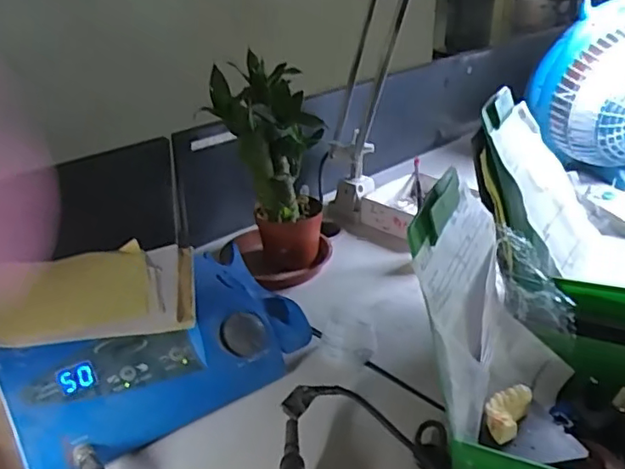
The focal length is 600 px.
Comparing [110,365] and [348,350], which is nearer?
[110,365]

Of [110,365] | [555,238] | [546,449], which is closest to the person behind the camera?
[546,449]

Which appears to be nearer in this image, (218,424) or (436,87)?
(218,424)

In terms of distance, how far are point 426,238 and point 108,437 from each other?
283 mm

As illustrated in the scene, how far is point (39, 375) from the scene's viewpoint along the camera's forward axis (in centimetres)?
43.8

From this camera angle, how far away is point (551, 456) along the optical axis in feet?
1.29

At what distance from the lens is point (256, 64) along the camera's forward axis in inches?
25.50

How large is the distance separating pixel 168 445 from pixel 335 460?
0.441ft

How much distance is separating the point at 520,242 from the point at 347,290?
0.22 metres

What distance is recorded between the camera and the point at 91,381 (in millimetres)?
453

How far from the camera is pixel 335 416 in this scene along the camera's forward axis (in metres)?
0.50

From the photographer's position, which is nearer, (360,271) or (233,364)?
(233,364)

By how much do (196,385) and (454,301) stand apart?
0.23 meters

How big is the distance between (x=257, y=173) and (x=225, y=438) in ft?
0.94

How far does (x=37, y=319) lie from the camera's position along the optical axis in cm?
54.0

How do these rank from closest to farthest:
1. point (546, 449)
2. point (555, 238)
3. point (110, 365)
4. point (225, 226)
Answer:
point (546, 449) → point (110, 365) → point (555, 238) → point (225, 226)

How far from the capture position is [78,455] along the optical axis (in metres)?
0.43

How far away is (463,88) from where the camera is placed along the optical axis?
106.0cm

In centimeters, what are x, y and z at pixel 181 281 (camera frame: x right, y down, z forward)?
(-11.8, 4.2, 53.7)

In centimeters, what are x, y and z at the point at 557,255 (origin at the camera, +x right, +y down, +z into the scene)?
(21.9, 1.9, 53.4)

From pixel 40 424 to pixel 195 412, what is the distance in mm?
121

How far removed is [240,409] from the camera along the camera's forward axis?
50.1 centimetres

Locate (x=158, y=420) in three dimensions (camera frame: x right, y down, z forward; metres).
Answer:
(-0.123, 0.148, 0.478)
